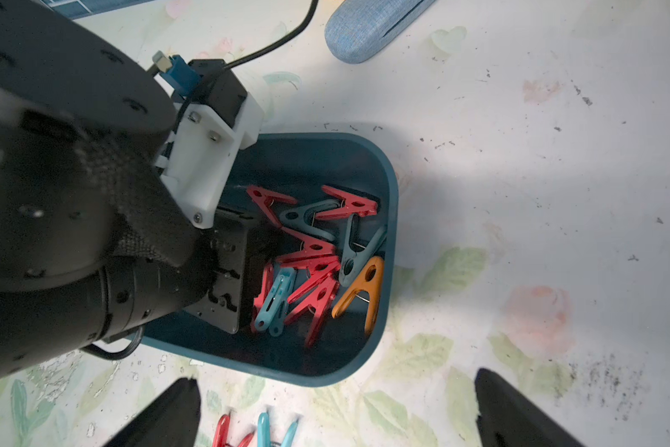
If you scatter-plot the objects' pixel coordinates on matplotlib's default y-up axes without inverting them, which of the orange clothespin located at (x=369, y=281) or the red clip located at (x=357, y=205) is plotted lower?

the red clip

Does a band rising from the image's bottom edge touch the red clip before it touches the orange clothespin located at (x=369, y=281)?

no

